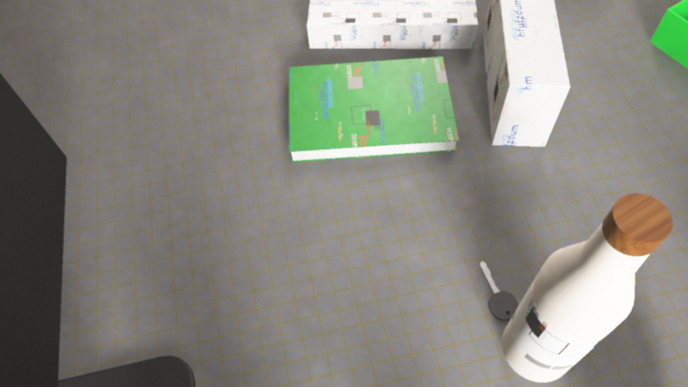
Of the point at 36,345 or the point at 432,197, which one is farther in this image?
the point at 432,197

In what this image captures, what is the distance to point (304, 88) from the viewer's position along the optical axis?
0.64 m

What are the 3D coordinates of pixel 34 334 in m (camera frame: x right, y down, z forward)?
(-0.218, 0.099, 0.403)

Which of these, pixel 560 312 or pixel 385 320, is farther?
pixel 385 320

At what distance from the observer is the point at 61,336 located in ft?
1.71

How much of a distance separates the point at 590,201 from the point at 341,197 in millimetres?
250

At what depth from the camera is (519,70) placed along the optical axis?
542mm

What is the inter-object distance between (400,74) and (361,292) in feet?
0.85

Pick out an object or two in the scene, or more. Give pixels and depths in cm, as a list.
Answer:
- book (370, 110): 62.1 cm
- key (499, 299): 51.9 cm
- box (524, 71): 54.1 cm

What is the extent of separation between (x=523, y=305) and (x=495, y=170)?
201 millimetres

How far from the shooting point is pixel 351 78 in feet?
2.12

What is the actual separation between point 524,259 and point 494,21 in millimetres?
263

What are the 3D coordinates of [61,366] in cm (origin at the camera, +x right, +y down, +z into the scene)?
(-25.2, 15.4, 50.8)

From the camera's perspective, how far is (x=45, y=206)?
46.4 centimetres

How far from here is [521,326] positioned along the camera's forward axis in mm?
435

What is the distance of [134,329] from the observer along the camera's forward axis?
20.58 inches

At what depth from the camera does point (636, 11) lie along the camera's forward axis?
2.330 feet

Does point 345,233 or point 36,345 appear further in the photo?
point 345,233
